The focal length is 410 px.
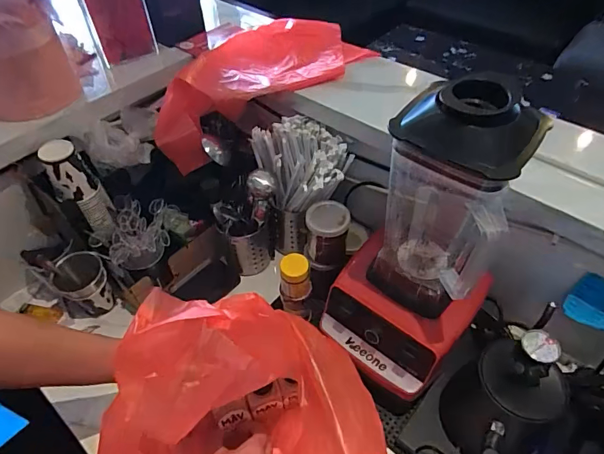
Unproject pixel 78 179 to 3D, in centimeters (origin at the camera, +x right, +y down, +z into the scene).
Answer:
(-36.9, -7.9, 67.4)

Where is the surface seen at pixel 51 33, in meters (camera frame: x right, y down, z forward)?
(-0.379, -0.293, 0.617)

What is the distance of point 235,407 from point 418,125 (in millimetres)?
450

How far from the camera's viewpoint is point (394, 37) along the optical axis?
2.127 m

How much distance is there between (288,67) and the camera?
0.736 meters

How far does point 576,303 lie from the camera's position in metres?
0.574

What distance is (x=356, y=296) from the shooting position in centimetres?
59.2

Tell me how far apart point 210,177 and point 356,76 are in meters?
0.308

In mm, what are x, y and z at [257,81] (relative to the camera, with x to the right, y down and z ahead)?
(-76, -252, 708)

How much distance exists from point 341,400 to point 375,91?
506mm

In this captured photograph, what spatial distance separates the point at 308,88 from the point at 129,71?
13.73 inches

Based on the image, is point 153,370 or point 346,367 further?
point 346,367

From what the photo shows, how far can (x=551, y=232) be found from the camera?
53.9 centimetres

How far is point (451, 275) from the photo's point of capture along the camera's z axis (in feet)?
1.613

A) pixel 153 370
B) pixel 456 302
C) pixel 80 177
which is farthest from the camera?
pixel 80 177

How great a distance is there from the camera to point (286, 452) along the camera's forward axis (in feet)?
2.002

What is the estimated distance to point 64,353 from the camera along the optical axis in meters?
0.450

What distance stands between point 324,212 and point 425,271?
17.9cm

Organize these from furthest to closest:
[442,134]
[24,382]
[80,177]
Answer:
[80,177], [24,382], [442,134]

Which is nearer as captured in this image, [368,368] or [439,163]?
[439,163]

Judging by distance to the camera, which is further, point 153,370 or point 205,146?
point 205,146

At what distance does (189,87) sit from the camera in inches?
26.55

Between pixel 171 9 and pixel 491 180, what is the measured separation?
2.500ft
